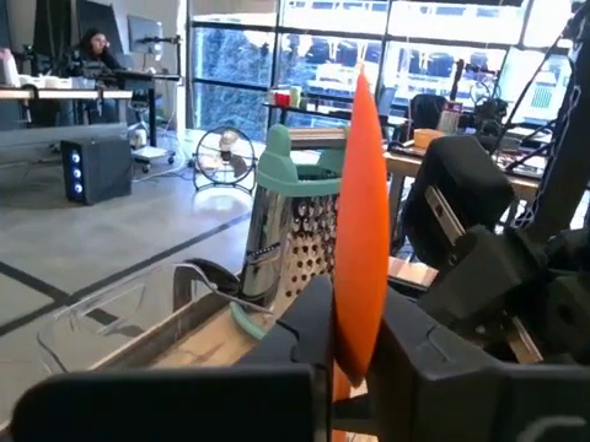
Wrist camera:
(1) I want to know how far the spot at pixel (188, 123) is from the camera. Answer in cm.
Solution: 523.6 centimetres
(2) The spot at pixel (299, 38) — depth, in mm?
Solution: 4412 millimetres
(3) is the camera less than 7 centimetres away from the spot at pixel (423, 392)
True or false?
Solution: True
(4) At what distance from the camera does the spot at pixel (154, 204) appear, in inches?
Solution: 131.0 inches
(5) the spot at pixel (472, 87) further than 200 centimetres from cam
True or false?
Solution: True
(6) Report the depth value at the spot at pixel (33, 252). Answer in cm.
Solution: 239.2 centimetres
